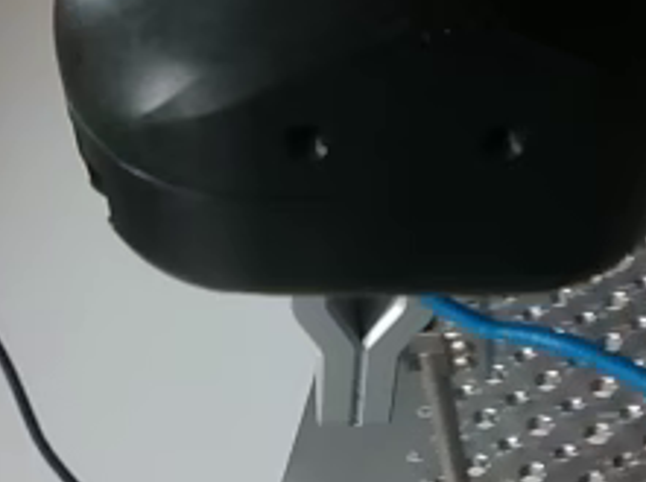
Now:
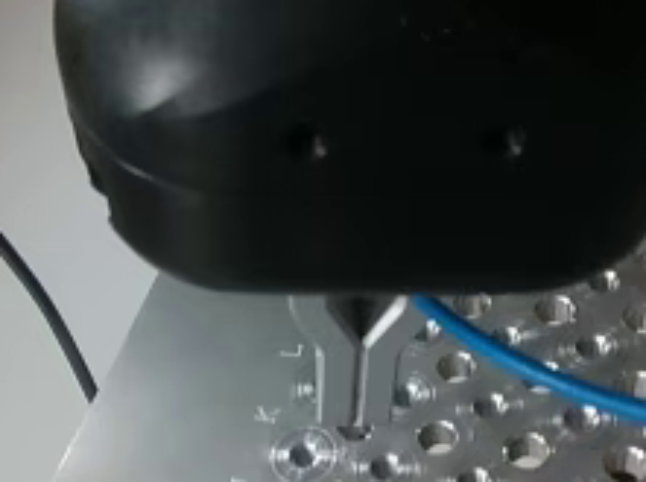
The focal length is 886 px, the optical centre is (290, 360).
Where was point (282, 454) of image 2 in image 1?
out of view
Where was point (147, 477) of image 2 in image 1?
out of view
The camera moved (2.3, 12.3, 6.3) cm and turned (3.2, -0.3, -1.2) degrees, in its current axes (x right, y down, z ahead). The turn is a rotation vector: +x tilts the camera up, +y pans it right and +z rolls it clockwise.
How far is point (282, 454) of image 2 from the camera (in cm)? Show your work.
Match in image 1: out of view, so can't triangulate
Depth: about 21.2 cm
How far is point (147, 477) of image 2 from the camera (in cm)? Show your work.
Match in image 1: out of view, so can't triangulate
Depth: about 21.7 cm
